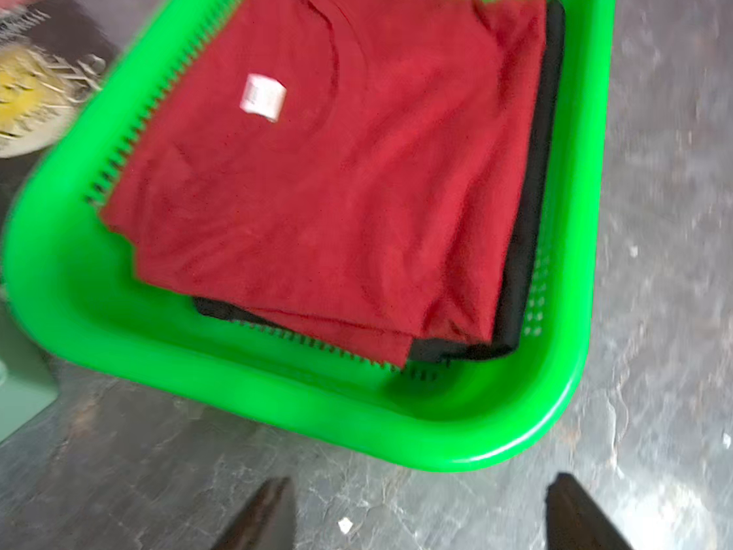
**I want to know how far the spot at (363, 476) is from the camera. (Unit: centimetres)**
It's roughly 26.3 cm from the lens.

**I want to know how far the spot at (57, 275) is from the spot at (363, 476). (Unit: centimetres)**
Estimated: 18.1 cm.

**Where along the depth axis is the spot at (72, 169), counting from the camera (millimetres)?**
Its depth is about 235 mm.

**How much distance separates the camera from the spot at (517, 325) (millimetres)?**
217 mm.

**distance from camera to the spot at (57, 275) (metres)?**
0.216 m or so.

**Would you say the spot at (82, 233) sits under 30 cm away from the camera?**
Yes

